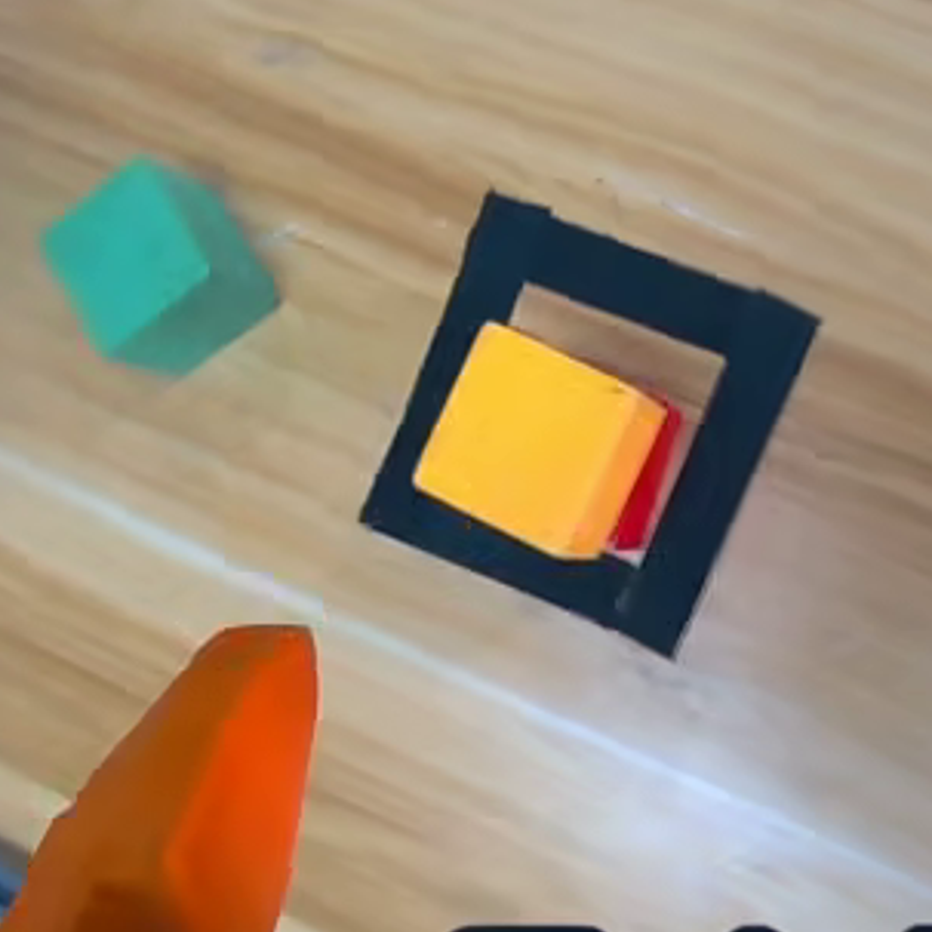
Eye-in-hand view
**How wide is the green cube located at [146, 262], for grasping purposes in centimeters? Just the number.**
5.5

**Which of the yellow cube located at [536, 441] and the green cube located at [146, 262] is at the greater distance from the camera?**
green cube

